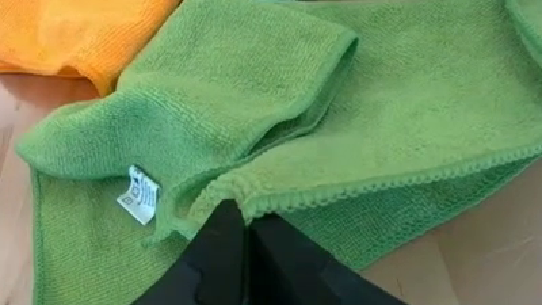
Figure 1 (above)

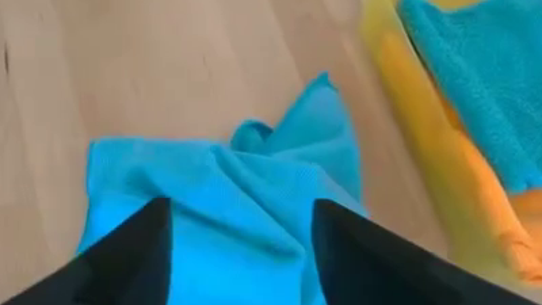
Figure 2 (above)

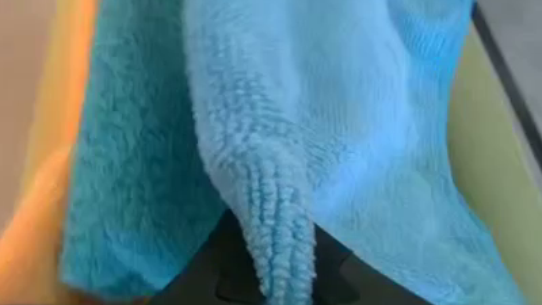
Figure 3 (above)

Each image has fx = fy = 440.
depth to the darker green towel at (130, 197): 12.7 centimetres
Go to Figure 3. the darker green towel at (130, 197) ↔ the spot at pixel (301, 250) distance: 7.1 centimetres
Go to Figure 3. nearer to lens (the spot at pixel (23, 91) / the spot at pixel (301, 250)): the spot at pixel (301, 250)
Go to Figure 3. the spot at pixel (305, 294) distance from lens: 6.6 centimetres
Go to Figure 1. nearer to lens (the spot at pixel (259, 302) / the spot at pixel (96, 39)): the spot at pixel (259, 302)
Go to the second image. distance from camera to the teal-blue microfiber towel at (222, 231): 27.7 centimetres
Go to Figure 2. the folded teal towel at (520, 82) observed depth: 35.3 centimetres
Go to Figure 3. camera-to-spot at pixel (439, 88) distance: 24.7 centimetres
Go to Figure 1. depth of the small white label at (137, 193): 21.2 centimetres
